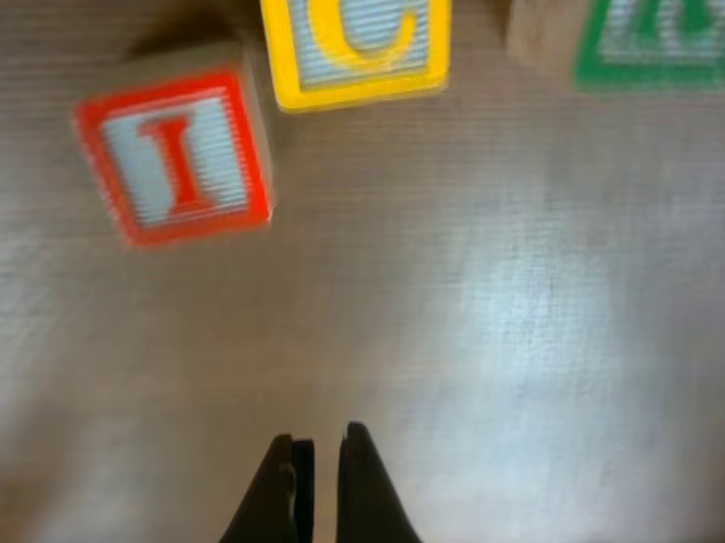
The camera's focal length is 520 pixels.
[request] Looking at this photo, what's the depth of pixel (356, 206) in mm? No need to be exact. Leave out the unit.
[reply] 137
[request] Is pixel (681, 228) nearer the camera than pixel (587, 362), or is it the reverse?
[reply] pixel (681, 228)
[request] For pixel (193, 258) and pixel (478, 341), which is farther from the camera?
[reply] pixel (478, 341)
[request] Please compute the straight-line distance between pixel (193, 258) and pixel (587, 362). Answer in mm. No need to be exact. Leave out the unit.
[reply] 133
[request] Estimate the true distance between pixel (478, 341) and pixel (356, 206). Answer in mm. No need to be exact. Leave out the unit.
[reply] 65
